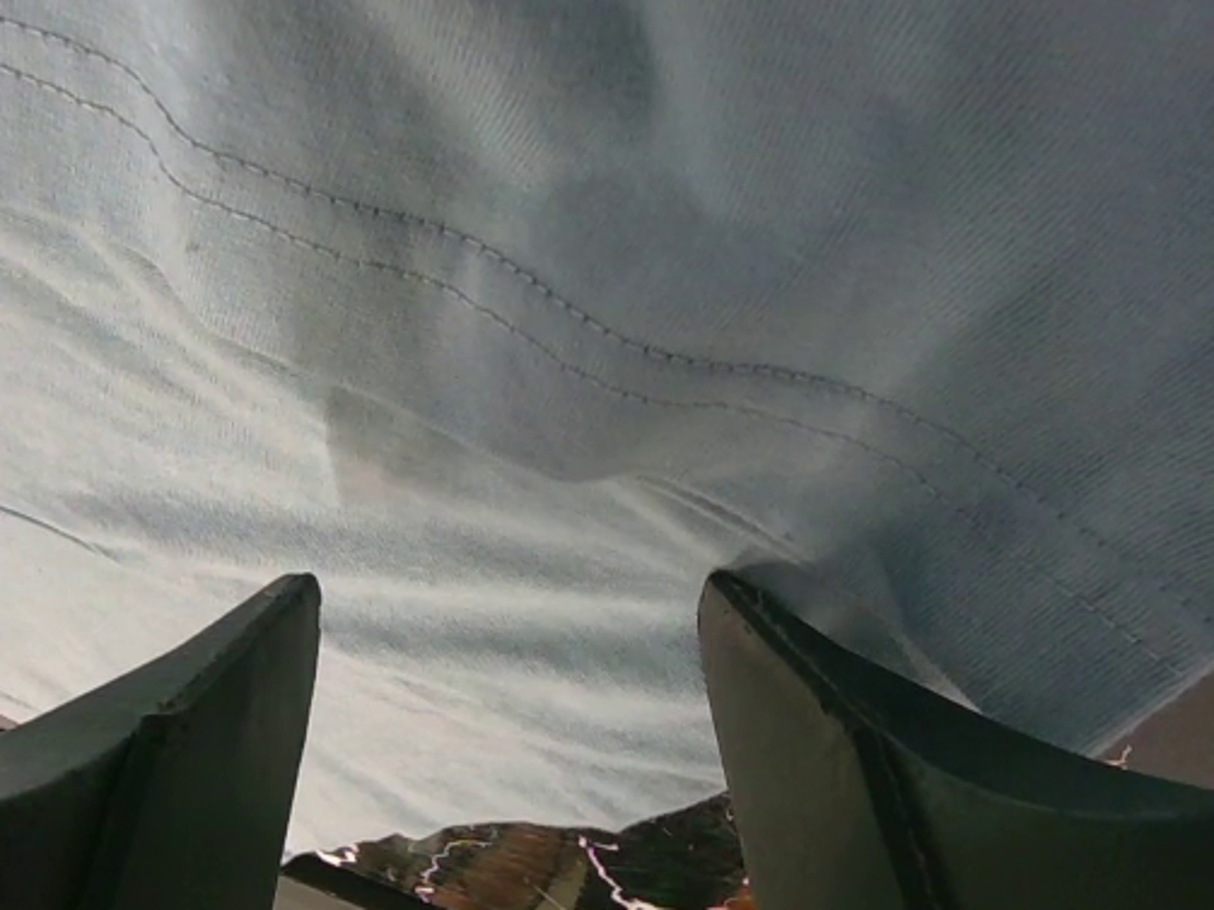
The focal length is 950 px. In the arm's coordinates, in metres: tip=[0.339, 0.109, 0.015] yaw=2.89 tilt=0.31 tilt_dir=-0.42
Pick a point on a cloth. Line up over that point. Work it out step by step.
Cloth: pixel (534, 245)
Where the gripper would land: (518, 566)
Error right in the picture ≈ 0.003 m
Error up in the picture ≈ 0.062 m
Picture right, in the arm's axes = (cos(yaw), sin(yaw)) = (cos(2.89), sin(2.89)) = (-0.969, 0.249)
Picture up, in the arm's axes = (-sin(yaw), cos(yaw)) = (-0.249, -0.969)
Move = error right · picture right + error up · picture up = 0.003 · (-0.969, 0.249) + 0.062 · (-0.249, -0.969) = (-0.018, -0.059) m
Goal = tip + move = (0.339, 0.109) + (-0.018, -0.059) = (0.321, 0.050) m
Length of the move = √((-0.018)² + (-0.059)²) = 0.062 m
Lined up already (within 0.02 m)? 0.062 ≥ 0.02, so no
